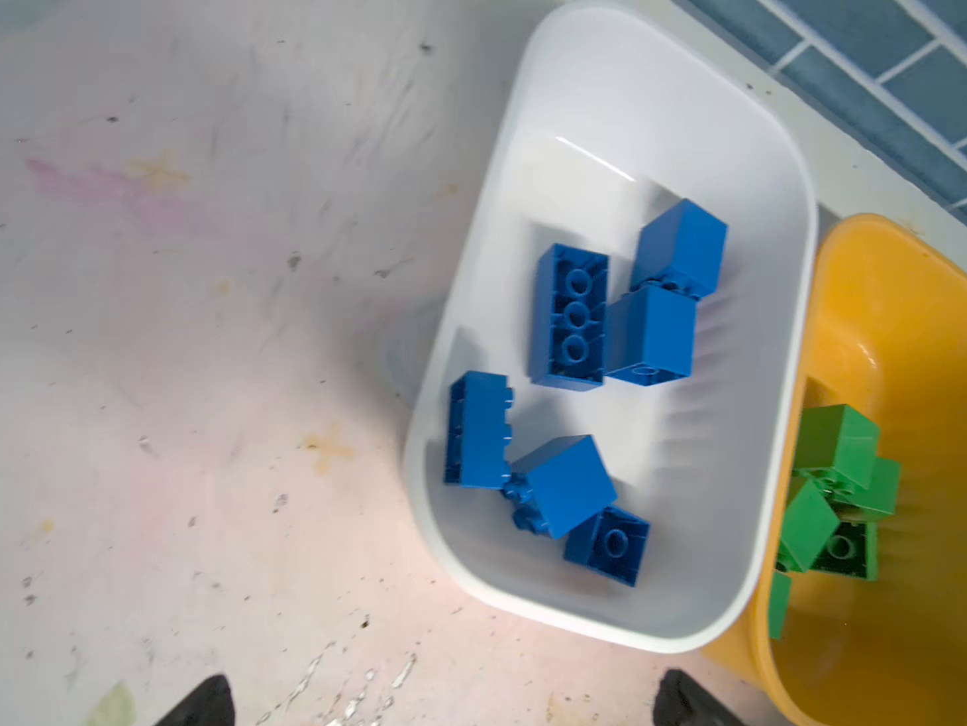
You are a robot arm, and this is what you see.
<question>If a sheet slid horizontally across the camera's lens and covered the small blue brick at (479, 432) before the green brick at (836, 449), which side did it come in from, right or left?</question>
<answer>Left.</answer>
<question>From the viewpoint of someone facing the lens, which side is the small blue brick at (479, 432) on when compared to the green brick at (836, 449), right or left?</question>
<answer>Right.</answer>
